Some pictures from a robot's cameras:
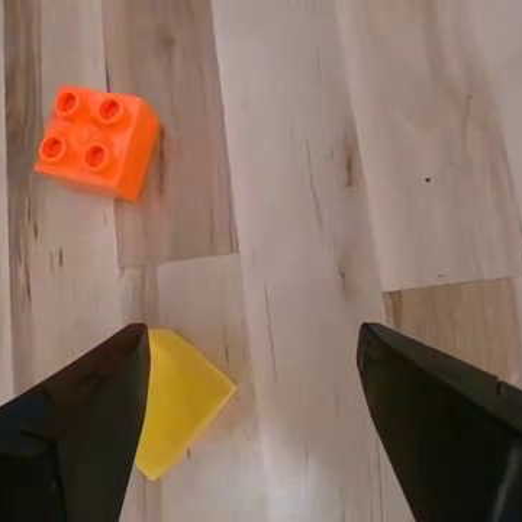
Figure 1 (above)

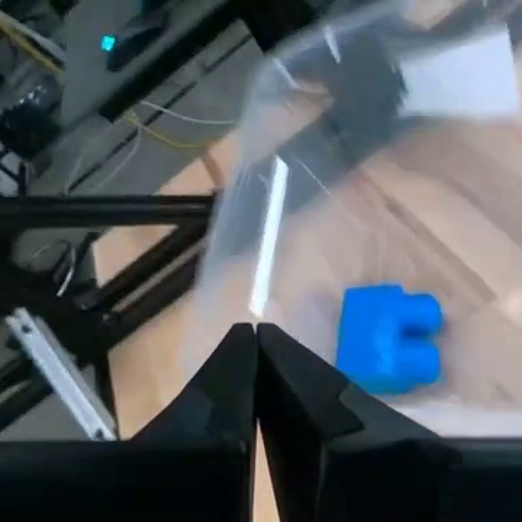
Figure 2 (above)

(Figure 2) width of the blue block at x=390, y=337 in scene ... 2 inches
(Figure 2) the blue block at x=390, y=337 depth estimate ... 12 inches
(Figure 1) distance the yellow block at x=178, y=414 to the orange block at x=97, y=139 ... 4 inches
